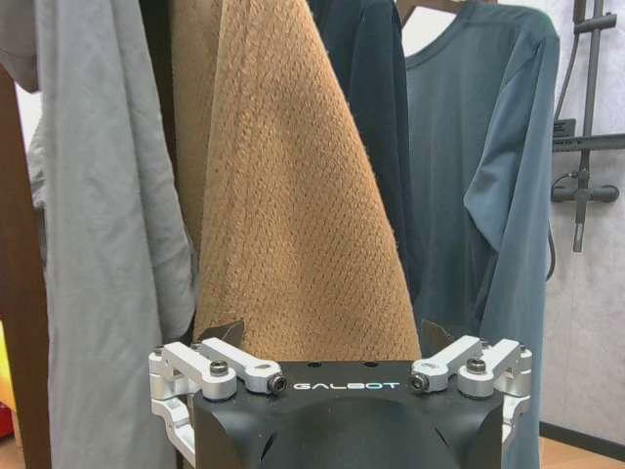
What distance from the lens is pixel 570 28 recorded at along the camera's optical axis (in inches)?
49.73

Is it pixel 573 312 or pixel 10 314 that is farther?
pixel 573 312

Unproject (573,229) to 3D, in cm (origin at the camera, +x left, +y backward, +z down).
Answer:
(-90.9, -134.1, -3.8)

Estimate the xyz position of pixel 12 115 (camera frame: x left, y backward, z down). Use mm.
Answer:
(252, -318, -104)

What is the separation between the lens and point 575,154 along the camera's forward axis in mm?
1298

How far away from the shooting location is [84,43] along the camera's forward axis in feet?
0.56

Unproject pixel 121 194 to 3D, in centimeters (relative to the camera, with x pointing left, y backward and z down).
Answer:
(8.7, -17.3, -2.0)

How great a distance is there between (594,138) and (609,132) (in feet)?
0.40

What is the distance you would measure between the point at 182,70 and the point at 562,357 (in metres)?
1.64

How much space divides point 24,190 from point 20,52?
115 mm

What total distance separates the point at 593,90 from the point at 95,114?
1.50 m

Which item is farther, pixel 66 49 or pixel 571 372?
pixel 571 372

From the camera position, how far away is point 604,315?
1333mm

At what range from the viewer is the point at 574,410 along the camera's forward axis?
142.7 centimetres

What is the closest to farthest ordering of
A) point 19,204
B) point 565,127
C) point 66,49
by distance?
1. point 66,49
2. point 19,204
3. point 565,127

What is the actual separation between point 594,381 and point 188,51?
1691 mm

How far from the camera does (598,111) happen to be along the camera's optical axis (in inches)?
49.68

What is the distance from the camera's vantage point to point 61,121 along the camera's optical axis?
0.557ft

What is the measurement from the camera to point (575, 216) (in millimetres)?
1330

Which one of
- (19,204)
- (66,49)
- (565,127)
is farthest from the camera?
(565,127)

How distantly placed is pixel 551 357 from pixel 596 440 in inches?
12.82

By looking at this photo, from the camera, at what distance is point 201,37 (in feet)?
0.81

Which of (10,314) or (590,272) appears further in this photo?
(590,272)
